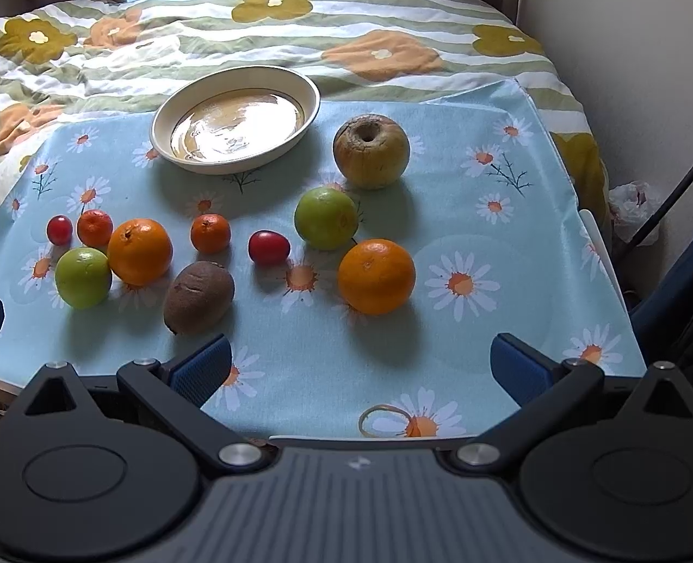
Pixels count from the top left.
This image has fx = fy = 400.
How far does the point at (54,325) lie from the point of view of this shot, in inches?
12.0 in

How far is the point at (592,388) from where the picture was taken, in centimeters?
7.4 cm

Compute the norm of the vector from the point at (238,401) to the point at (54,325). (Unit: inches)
7.8 in

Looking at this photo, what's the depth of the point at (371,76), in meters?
0.788 m

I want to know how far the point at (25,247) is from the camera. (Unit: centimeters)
35.0 cm

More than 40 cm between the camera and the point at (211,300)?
Nope

